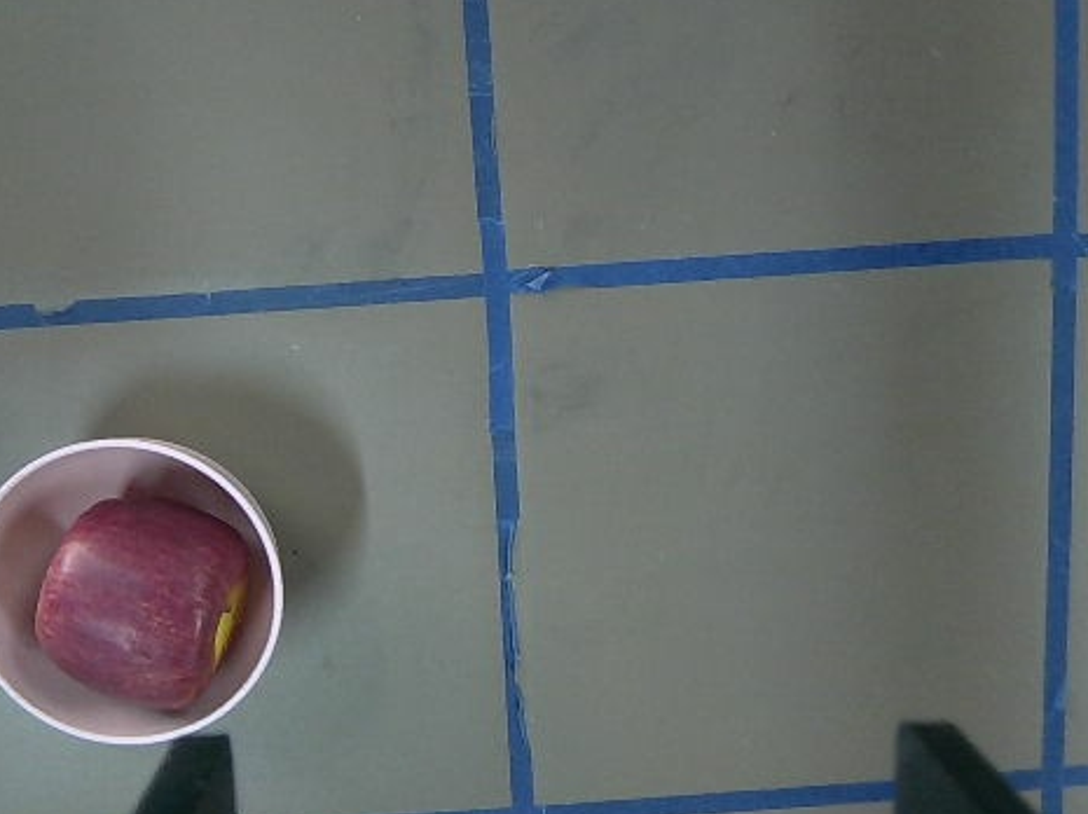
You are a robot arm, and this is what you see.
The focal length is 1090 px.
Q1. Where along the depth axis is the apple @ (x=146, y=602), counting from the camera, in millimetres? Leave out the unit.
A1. 390

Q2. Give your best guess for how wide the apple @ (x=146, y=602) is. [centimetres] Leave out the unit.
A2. 7.1

